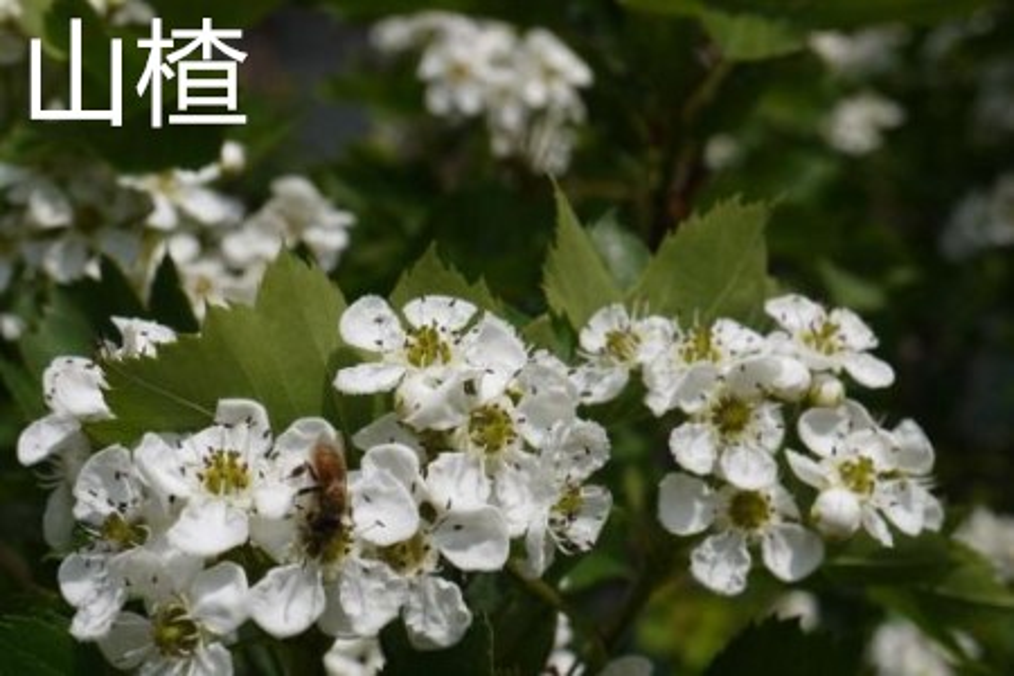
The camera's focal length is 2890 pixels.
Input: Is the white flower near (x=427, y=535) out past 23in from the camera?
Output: Nope
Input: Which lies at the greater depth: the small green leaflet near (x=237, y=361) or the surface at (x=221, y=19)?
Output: It's the surface at (x=221, y=19).
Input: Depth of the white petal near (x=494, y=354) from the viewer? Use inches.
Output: 11.9in.
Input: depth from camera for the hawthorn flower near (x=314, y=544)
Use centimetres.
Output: 28.5cm, roughly.
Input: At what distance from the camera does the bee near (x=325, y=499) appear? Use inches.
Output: Roughly 11.2in.
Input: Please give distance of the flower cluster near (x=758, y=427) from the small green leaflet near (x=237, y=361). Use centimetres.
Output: I'd say 5.9cm.
